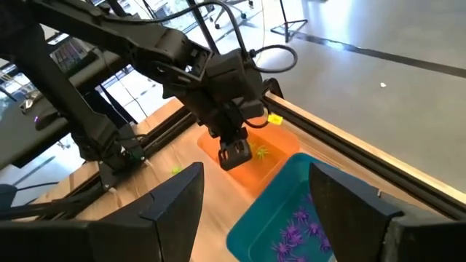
Prompt: do i go right to grab the orange bin at column 274, row 144?
Response: Yes

Prompt: Along the approach direction, how far is the orange bin at column 274, row 144 past the fingertips in millimeters?
Response: Around 359 millimeters

